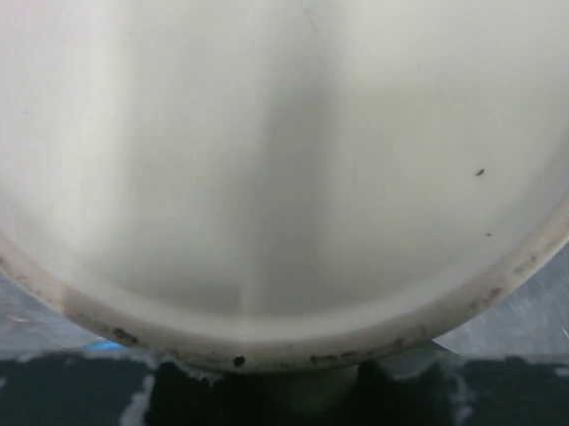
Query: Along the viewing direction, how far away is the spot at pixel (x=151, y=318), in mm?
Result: About 67 millimetres from the camera.
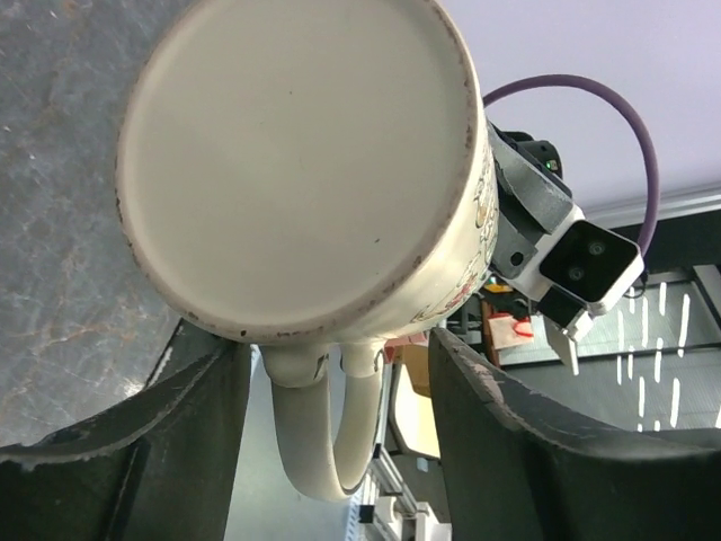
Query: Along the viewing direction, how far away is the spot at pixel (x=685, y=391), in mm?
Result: About 3644 millimetres from the camera.
